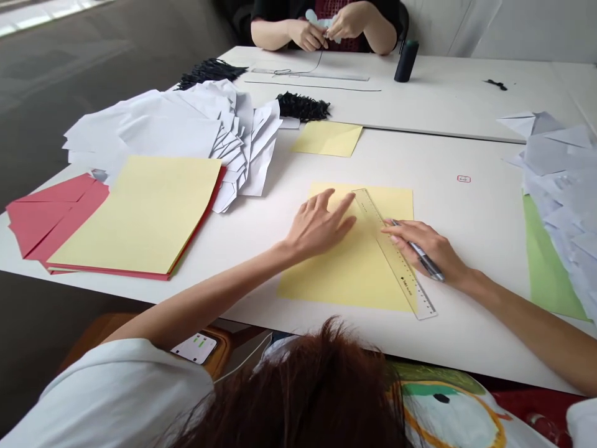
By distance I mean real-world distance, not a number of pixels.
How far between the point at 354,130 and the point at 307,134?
4.81 inches

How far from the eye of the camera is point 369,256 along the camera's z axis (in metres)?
0.314

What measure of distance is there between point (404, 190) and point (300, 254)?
0.271m

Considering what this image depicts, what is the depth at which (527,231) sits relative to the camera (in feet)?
0.918

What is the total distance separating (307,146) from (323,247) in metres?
0.353

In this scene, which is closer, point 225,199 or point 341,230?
point 341,230

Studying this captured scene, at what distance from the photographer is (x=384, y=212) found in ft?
1.132

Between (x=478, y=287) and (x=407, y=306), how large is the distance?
0.332 feet

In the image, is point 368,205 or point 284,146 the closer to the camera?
point 368,205

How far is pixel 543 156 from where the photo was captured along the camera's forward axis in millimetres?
332

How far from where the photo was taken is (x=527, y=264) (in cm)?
25.8

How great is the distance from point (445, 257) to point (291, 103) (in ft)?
1.947

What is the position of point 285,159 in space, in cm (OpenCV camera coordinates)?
(-2.6, -19.7, 47.0)

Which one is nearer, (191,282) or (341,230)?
(341,230)

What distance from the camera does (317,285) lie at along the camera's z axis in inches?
12.03

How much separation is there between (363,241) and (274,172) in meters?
0.284

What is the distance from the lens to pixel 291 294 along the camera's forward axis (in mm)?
309

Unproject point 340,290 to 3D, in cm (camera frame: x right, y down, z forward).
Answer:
(6.6, 13.6, 29.4)

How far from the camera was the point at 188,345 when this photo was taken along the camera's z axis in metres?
0.618

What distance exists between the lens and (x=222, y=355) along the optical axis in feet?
1.939

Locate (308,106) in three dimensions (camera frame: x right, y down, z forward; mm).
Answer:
(30, -413, 524)
